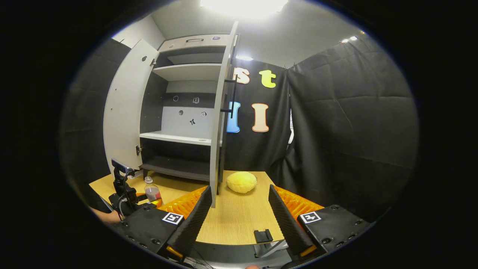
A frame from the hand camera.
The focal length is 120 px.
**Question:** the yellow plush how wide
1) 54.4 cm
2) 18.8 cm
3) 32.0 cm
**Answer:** 2) 18.8 cm

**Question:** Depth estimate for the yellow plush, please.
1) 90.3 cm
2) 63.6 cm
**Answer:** 2) 63.6 cm

